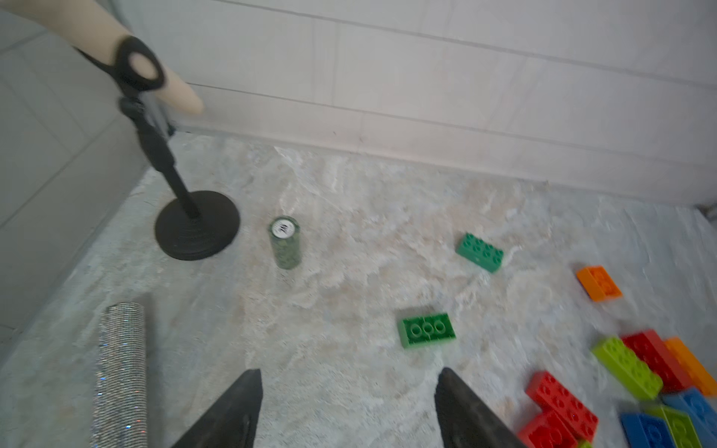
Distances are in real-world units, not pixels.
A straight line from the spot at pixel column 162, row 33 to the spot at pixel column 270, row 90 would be 17 cm long.
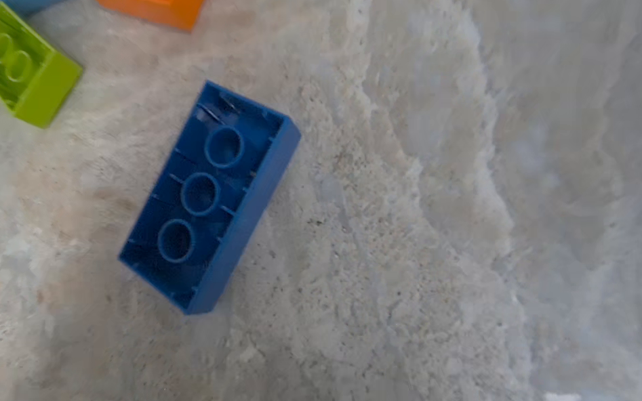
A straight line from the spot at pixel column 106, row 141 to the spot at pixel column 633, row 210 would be 16 cm long.
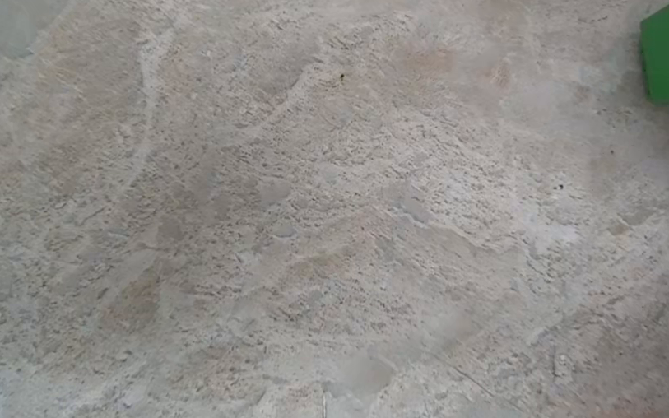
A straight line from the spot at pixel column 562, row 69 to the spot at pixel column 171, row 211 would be 15 cm long.
